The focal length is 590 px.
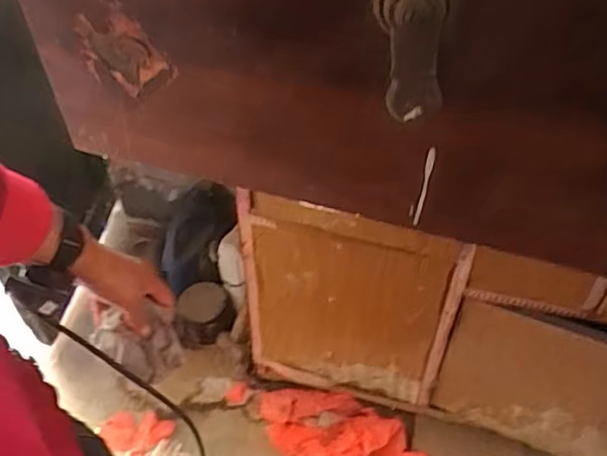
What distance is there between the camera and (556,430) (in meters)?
1.138

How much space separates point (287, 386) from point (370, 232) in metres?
0.574

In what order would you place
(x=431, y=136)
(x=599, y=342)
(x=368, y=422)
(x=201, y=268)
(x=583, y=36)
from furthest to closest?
(x=201, y=268) → (x=368, y=422) → (x=599, y=342) → (x=431, y=136) → (x=583, y=36)

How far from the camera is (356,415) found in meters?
1.314

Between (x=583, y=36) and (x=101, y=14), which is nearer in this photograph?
(x=583, y=36)

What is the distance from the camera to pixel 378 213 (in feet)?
2.465

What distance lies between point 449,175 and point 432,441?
81.0 centimetres

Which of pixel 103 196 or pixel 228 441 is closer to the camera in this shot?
pixel 228 441

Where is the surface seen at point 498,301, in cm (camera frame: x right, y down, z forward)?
(33.5, 12.7, 101.4)

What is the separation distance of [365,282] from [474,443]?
0.504m

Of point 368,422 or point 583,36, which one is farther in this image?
point 368,422

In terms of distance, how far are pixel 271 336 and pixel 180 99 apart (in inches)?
26.14

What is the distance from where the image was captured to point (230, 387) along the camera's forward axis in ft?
4.566

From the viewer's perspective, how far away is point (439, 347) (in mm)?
1132

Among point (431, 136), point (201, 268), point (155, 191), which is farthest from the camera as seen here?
point (155, 191)

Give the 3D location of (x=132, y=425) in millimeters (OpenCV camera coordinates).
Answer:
(-398, 459, 1338)

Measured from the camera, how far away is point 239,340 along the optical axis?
1452 mm

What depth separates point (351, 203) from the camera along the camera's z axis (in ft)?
2.481

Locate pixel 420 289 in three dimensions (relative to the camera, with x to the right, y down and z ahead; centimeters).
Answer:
(20.5, 10.9, 103.6)

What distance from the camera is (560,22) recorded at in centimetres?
53.0

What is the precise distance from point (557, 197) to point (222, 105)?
1.296 feet

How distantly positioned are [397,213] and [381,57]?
0.714 ft

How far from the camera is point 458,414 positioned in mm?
1219
